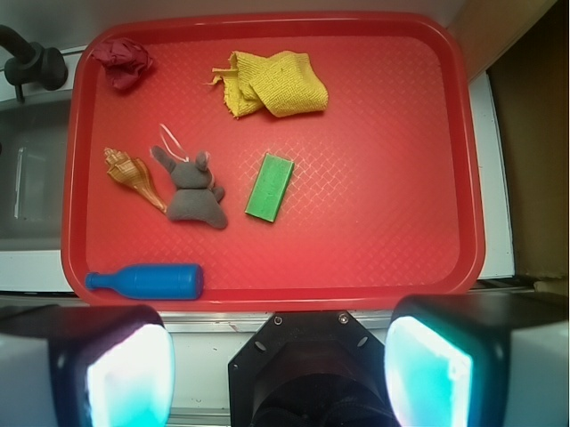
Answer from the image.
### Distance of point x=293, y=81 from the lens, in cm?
28.0

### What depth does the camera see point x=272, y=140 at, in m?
0.303

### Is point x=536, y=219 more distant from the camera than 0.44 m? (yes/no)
No.

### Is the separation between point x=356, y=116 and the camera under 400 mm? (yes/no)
Yes.

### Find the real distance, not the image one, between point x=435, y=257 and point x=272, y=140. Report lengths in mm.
203

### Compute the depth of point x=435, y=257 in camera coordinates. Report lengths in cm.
28.8

